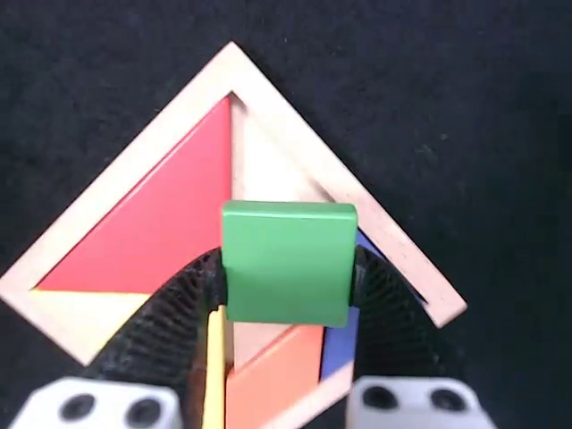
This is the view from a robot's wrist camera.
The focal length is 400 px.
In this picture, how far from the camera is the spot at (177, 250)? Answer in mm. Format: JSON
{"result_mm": 144}
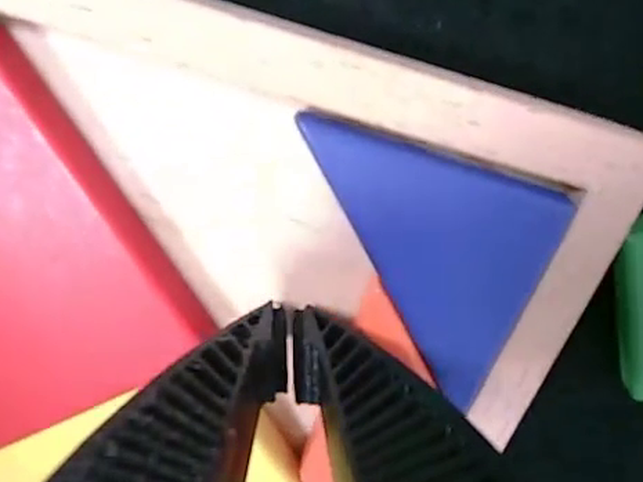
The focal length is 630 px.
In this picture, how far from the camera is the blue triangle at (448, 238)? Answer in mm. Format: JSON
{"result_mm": 107}
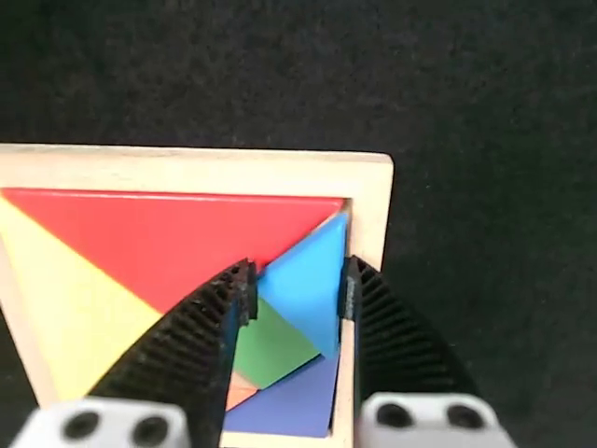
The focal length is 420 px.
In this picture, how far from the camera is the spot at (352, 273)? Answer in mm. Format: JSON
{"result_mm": 119}
